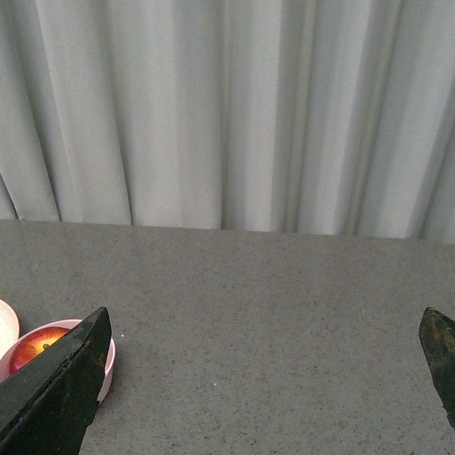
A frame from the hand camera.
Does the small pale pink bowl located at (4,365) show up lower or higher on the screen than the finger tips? lower
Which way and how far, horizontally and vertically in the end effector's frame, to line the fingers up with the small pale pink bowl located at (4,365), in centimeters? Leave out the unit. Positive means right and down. [-23.7, 24.1]
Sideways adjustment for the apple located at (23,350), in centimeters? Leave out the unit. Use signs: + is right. -22.2
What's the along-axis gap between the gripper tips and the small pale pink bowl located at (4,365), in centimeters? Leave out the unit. 18.7
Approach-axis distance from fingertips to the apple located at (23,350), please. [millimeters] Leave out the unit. 201
